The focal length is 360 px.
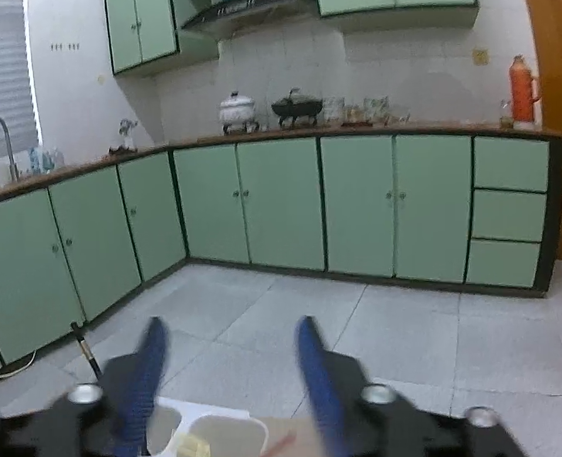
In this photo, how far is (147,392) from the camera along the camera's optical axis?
8.5 centimetres

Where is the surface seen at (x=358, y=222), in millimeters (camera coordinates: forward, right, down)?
(1744, 382, -30)

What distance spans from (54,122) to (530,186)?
8.508 ft

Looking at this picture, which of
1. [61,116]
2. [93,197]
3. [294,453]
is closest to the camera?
[294,453]

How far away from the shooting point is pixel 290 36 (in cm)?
207.3

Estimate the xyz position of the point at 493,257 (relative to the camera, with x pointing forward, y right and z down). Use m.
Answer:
(1.487, 1.008, 0.125)

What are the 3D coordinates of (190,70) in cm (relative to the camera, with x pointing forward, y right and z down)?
(245.3, -64.6, -119.2)

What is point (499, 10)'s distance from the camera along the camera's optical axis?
148.2 centimetres

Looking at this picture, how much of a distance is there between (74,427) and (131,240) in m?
1.940

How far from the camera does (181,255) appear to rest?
2244 millimetres

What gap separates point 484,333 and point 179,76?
2567 mm

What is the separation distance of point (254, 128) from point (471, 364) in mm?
1718

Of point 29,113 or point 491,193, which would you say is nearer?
point 491,193

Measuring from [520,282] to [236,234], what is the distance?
1575 mm

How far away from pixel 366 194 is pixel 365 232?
0.631ft

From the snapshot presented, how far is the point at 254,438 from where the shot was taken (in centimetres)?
28.0

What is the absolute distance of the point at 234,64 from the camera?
2292 millimetres

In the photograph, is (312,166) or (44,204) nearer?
(44,204)

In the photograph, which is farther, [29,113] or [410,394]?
[29,113]

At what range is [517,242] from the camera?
4.627ft

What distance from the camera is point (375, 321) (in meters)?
1.502

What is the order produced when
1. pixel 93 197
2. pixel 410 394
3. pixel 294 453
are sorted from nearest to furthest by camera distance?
pixel 294 453 < pixel 410 394 < pixel 93 197

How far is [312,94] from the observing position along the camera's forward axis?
7.063ft
